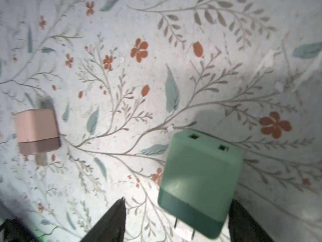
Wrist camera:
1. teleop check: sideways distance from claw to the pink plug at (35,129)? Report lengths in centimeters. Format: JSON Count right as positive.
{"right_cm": -15.1}
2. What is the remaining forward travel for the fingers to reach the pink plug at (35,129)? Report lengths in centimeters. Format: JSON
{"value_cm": 8.4}
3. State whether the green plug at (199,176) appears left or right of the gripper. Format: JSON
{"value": "right"}
